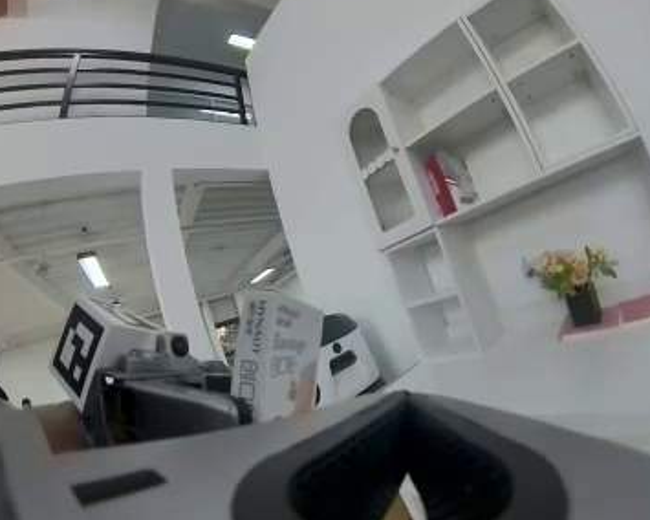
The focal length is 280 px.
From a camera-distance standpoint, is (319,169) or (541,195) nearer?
(541,195)

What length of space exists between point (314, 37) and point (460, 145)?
1.42 metres

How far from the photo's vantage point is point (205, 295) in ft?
22.86

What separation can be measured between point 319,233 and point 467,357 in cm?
127.5

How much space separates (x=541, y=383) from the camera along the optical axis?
50.2cm

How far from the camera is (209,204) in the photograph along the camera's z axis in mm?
2896

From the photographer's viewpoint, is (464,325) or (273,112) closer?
(464,325)

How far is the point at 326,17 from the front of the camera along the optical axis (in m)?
1.56

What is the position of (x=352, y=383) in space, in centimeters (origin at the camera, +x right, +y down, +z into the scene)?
(11.1, 60.5, 130.6)

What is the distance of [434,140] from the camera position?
94.7 centimetres

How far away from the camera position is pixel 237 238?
436.3 cm

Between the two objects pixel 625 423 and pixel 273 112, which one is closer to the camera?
pixel 625 423

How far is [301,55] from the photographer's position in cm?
182.0

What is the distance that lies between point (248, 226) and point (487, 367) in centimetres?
366.1

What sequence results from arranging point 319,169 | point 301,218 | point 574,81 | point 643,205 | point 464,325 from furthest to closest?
point 301,218, point 319,169, point 464,325, point 574,81, point 643,205

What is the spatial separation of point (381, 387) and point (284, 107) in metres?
2.07

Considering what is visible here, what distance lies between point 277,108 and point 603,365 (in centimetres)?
250.8

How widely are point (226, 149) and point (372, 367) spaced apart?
77.69 inches

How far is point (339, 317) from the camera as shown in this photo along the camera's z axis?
1.46 metres

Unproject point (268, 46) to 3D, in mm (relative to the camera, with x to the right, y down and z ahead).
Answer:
(-617, -1858, 2208)

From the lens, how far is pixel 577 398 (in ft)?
1.23

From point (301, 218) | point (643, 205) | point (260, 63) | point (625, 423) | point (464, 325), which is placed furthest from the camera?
point (260, 63)

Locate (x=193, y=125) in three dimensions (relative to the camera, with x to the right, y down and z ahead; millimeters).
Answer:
(-1079, -1025, 2110)
